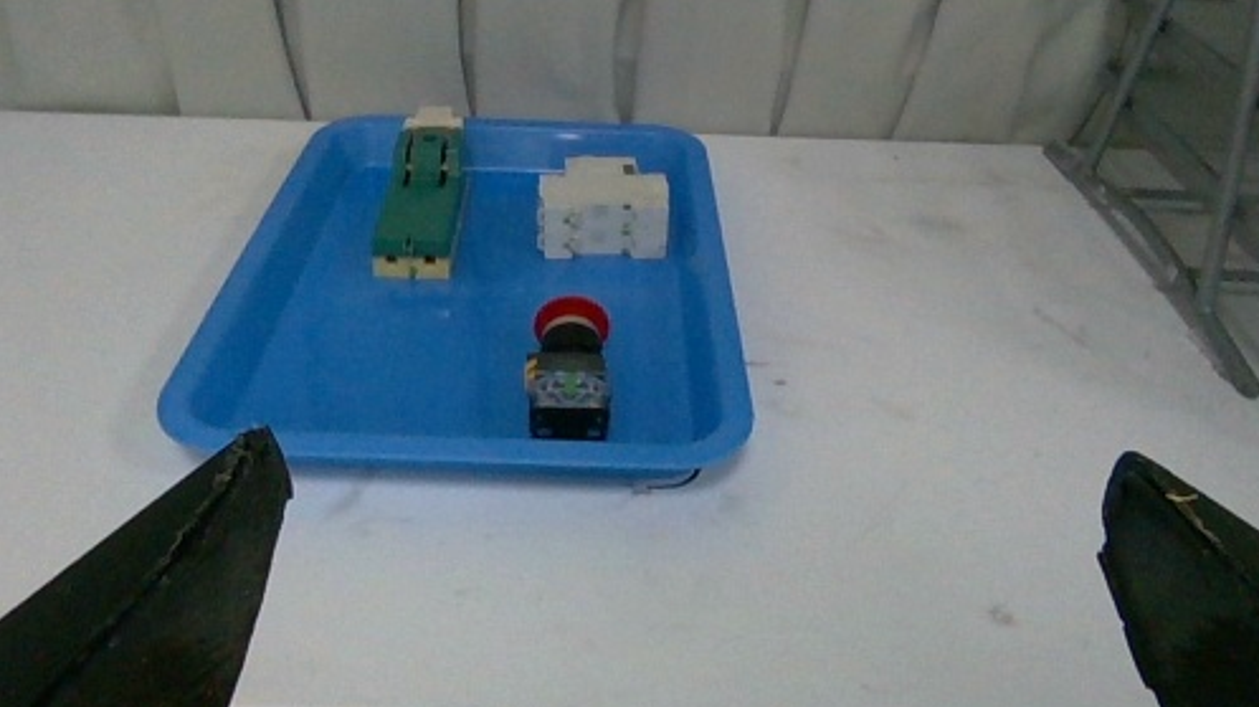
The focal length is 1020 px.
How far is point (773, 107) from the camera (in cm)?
73.9
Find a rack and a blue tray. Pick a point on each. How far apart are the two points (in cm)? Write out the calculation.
Rack: pixel (1237, 150), depth ~ 51.8 cm
Blue tray: pixel (366, 368), depth ~ 51.0 cm
Difference across the image ~ 46.1 cm
Depth difference = 51.8 - 51.0 = 0.8 cm
Total distance = sqrt(difference across the image**2 + depth difference**2) = sqrt(46.1**2 + 0.8**2) = 46.1 cm
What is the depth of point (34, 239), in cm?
60.7
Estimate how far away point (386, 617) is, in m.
0.387
